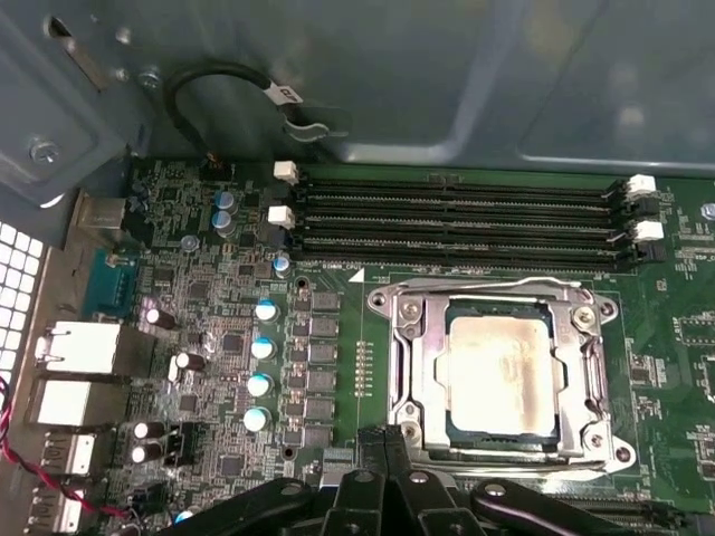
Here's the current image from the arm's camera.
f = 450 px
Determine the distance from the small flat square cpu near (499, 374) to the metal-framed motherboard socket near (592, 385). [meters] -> 0.036 m
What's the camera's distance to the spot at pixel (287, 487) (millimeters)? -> 105 mm
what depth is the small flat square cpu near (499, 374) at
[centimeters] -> 16.7 cm
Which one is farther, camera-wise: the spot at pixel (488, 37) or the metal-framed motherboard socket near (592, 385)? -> the metal-framed motherboard socket near (592, 385)
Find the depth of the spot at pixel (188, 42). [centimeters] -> 13.8 cm
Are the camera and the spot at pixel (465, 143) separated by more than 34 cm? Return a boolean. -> false
